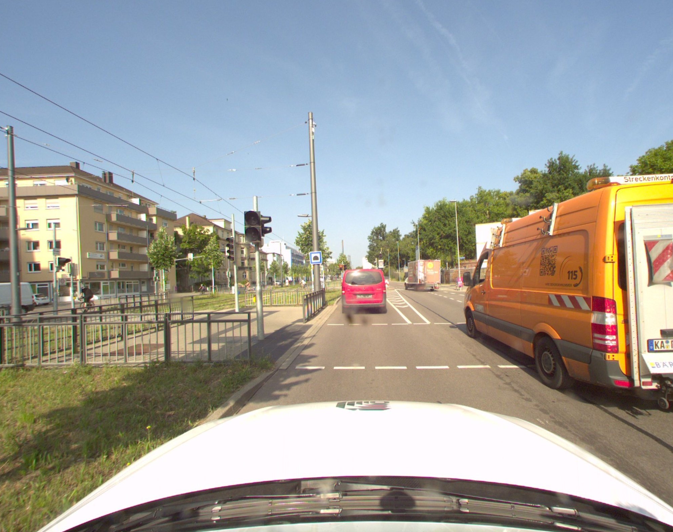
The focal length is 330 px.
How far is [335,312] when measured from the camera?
14.3 meters

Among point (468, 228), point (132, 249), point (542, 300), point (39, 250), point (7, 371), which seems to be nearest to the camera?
point (542, 300)

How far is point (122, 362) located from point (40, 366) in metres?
1.46

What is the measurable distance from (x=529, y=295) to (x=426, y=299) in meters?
15.7

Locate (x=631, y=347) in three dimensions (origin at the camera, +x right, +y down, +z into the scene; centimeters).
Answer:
(297, 80, 304)

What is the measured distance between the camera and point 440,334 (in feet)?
27.0

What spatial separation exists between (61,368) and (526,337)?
771 cm

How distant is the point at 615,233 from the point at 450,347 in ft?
13.6

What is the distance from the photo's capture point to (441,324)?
32.9 ft

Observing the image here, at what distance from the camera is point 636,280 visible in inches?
125

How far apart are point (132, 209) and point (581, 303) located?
63445 millimetres

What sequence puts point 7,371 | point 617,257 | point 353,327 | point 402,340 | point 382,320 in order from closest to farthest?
point 617,257 → point 7,371 → point 402,340 → point 353,327 → point 382,320

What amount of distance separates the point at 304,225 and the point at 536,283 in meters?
22.4

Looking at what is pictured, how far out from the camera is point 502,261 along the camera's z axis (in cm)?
593

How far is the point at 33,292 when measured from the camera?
24.0m

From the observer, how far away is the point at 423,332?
8.67 metres

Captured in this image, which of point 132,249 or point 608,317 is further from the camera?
point 132,249

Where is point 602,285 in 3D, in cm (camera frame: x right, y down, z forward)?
(280, 20, 322)

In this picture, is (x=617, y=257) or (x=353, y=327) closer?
(x=617, y=257)

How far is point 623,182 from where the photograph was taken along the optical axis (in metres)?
3.25

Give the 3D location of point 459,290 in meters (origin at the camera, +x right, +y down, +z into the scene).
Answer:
(11.90, 2.32, 30.47)

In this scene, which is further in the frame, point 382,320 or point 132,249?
point 132,249

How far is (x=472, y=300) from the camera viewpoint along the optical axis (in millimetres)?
7599
